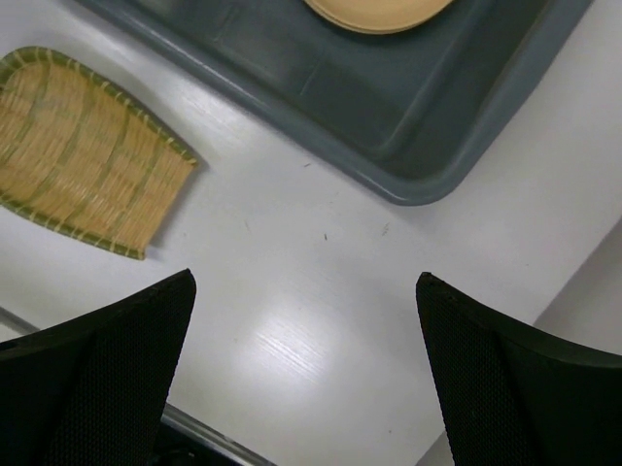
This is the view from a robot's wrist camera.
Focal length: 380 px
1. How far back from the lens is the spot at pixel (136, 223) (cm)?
about 40.8 centimetres
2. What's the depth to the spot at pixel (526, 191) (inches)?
about 17.7 inches
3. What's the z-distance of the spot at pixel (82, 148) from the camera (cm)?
about 40.7 centimetres
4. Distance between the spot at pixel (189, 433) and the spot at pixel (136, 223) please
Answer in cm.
about 27.6 centimetres
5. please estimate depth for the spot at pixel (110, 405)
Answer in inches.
about 3.5 inches
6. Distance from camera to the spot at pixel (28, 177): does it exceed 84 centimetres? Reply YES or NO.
NO
